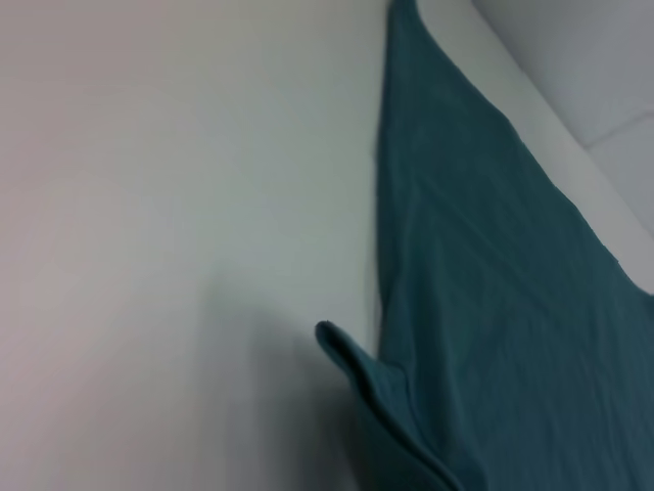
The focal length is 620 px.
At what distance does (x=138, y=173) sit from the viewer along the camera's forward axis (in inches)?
8.75

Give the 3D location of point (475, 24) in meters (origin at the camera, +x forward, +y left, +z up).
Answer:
(0.805, -0.199, 0.290)

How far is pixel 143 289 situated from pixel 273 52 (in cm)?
19.2

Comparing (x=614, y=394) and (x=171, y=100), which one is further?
(x=614, y=394)

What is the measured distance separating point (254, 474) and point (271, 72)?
0.699 feet

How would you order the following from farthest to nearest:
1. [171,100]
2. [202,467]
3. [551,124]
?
[551,124], [171,100], [202,467]

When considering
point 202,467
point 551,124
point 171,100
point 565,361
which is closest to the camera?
point 202,467

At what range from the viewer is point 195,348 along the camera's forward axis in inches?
8.02

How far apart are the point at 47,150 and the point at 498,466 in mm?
249

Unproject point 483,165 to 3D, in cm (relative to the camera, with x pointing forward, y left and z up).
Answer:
(53.3, -13.9, 7.2)

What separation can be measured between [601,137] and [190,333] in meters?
0.922

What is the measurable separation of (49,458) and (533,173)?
585 mm

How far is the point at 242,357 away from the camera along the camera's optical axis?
0.218 meters

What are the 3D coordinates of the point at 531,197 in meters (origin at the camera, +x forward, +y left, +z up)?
(0.600, -0.203, 0.050)

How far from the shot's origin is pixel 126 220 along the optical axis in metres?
0.208

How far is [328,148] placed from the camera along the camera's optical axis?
1.117ft

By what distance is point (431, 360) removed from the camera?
1.024ft

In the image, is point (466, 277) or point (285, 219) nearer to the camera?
point (285, 219)

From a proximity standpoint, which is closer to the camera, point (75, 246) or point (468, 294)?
point (75, 246)

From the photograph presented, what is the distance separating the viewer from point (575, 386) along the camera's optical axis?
45.0 cm

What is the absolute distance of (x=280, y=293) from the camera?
0.821 feet

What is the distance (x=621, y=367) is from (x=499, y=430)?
11.38 inches

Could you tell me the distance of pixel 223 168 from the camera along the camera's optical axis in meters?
0.261
